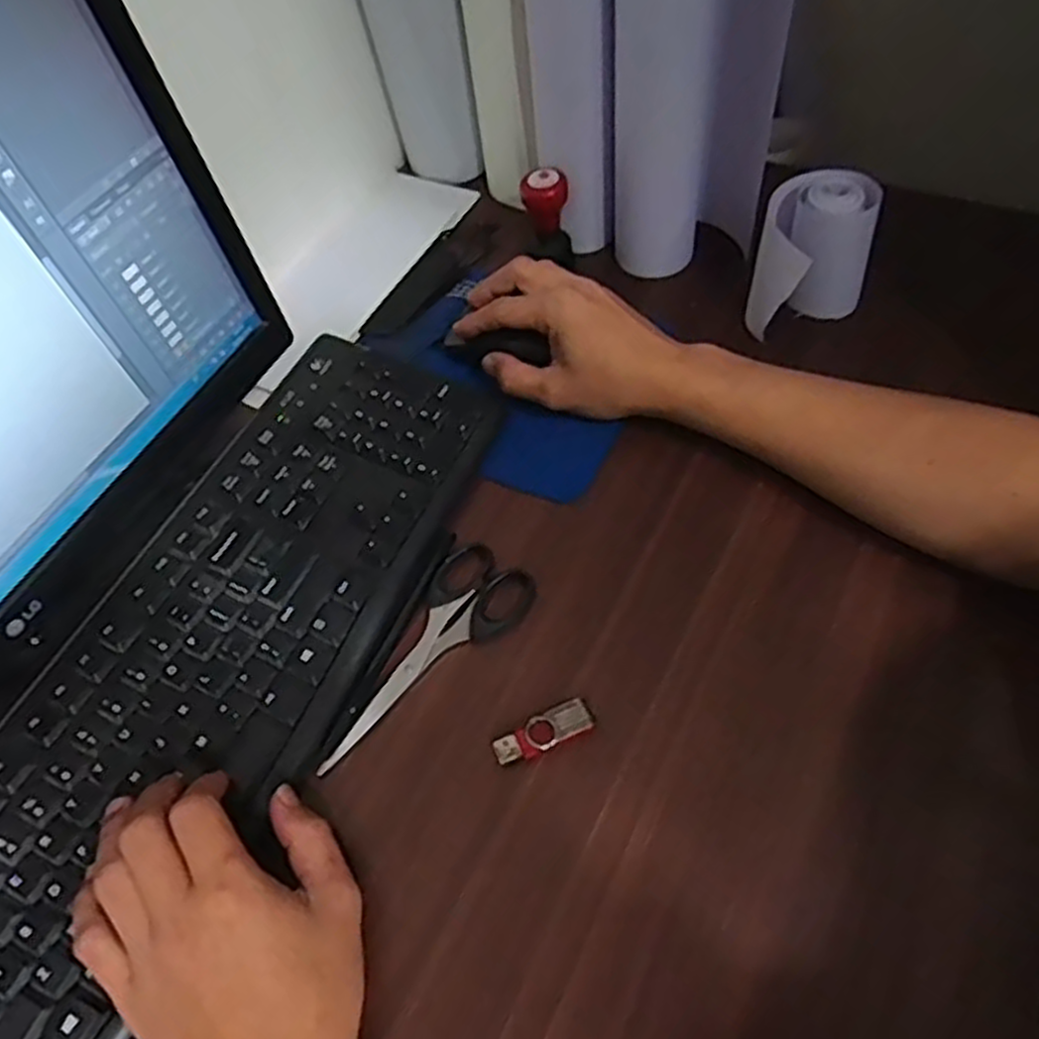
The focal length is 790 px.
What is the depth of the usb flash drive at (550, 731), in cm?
40.5
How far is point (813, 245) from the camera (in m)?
0.491
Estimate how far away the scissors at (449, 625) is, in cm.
43.9
